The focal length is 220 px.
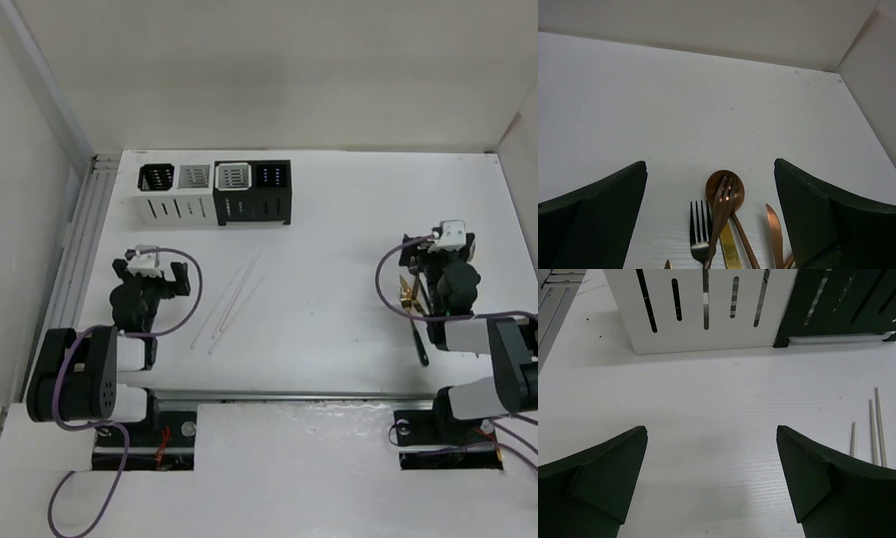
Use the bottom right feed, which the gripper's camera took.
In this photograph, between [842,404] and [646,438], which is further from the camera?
[842,404]

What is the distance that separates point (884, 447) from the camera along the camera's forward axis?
226 millimetres

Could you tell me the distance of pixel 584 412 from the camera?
9.32 inches

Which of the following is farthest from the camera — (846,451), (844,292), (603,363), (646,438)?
(603,363)

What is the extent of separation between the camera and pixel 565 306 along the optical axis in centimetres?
35.1

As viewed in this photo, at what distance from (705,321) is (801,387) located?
0.460ft

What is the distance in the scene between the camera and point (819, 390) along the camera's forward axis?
0.26 metres

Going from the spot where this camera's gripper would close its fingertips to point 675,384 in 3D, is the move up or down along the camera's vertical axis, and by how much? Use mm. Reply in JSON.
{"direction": "up", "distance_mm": 42}

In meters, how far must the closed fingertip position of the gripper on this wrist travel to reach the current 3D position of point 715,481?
0.08

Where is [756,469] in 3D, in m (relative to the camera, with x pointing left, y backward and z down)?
(-0.036, -0.210, 0.060)

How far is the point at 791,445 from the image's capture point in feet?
0.39

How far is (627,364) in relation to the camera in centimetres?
27.5

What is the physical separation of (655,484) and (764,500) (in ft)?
0.33

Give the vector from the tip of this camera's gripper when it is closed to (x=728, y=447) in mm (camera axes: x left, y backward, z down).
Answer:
(-16, -72, 25)

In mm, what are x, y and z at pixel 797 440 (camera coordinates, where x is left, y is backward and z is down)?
(-40, -111, 17)

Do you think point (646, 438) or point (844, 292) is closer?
point (646, 438)

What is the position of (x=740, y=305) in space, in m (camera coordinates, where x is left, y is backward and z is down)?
(-0.025, -0.246, -0.114)

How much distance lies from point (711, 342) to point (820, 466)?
22.7 cm

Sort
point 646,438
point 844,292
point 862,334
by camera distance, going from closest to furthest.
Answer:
1. point 646,438
2. point 844,292
3. point 862,334

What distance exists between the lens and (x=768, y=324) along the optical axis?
0.27 metres

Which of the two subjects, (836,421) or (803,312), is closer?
(836,421)

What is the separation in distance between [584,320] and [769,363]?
10.74 inches

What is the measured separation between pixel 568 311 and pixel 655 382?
7.92 inches

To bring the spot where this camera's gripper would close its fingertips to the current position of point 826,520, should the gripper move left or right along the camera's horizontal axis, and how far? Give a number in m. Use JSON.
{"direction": "right", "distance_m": 0.047}

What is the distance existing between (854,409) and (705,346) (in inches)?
7.69

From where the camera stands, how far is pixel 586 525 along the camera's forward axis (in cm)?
8.3

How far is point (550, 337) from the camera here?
0.31 metres
